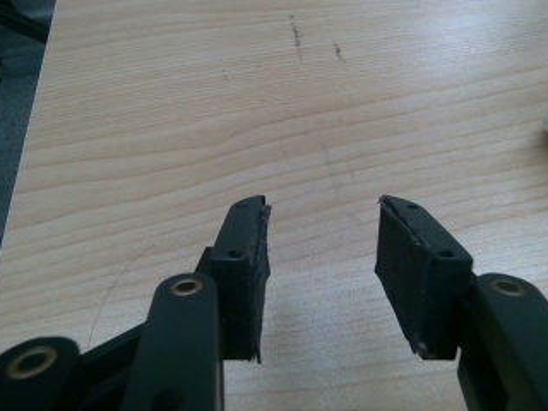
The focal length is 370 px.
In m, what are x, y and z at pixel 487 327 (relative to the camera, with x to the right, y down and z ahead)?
(0.037, 0.021, 0.063)

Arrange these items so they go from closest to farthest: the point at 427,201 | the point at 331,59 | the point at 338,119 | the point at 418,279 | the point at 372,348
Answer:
the point at 418,279 → the point at 372,348 → the point at 427,201 → the point at 338,119 → the point at 331,59

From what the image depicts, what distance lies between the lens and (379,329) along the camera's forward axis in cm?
13.2

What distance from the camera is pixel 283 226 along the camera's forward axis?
6.12 inches

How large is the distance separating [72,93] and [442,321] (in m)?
0.216

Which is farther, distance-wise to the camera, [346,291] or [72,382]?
[346,291]

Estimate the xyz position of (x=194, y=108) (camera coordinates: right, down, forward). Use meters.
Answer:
(-0.041, -0.050, 0.193)

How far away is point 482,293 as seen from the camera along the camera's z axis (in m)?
0.067

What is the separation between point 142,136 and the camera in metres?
0.188

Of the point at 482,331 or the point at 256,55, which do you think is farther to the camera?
the point at 256,55

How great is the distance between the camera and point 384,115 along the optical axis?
0.179m

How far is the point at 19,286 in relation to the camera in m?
0.155

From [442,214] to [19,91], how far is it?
152.4 cm

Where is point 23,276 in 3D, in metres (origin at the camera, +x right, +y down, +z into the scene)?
(-0.105, 0.030, 0.157)

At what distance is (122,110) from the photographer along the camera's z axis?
19.8 centimetres

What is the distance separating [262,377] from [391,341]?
0.047 meters

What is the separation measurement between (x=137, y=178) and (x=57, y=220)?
39 millimetres

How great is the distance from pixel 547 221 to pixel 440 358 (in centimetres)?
10.2

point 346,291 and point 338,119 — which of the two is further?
point 338,119

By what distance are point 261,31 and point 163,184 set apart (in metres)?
0.112

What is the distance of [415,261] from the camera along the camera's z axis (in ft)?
0.260

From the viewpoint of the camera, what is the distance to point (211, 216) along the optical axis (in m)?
0.162

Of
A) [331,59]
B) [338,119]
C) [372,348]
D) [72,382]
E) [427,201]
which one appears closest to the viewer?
[72,382]
